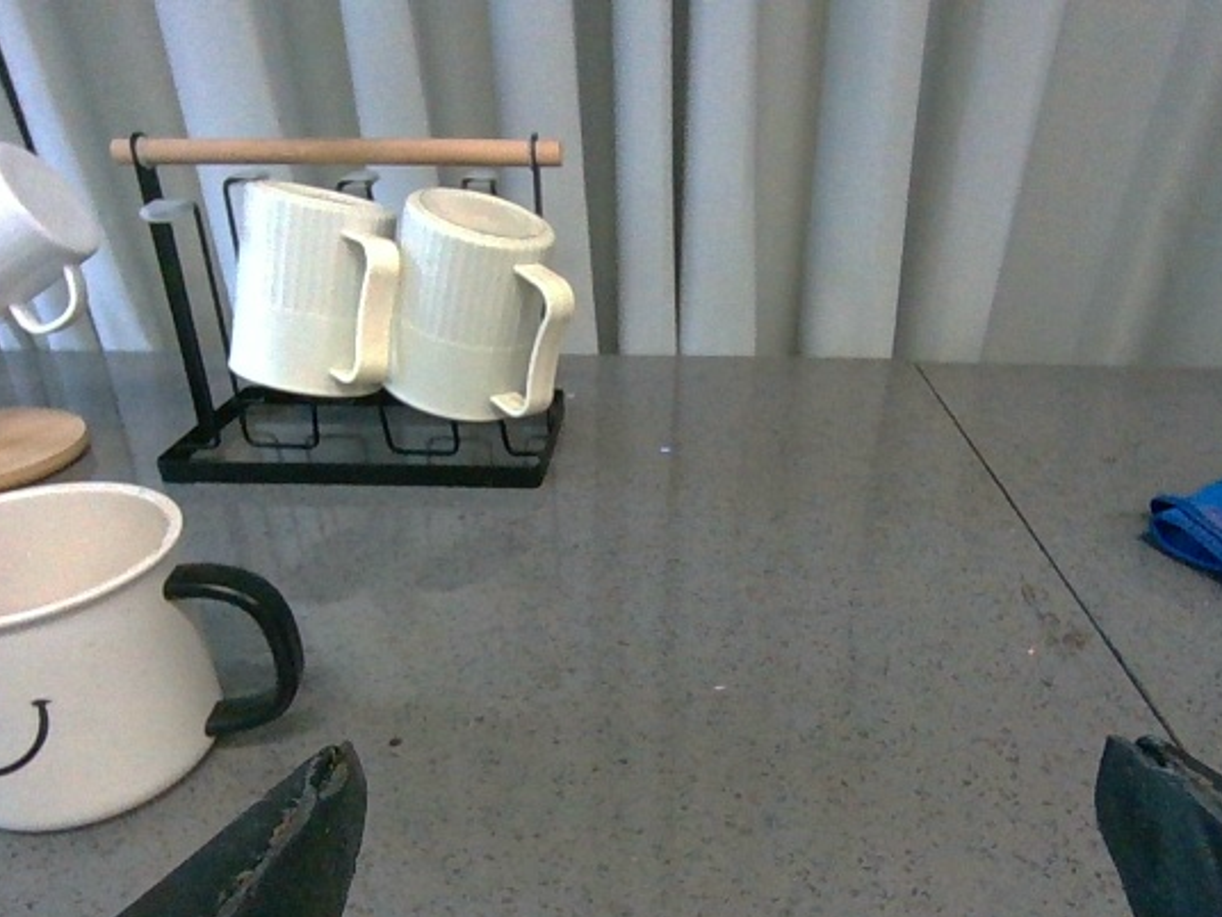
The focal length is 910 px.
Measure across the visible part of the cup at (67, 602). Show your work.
True size: about 12.0 cm
Edge pixels: (12, 492), (161, 790)
Size in the image = sqrt((161 - 12)^2 + (790 - 492)^2) = 333 px
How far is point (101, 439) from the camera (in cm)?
59.9
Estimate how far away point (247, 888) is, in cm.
7.5
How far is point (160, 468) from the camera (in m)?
0.540
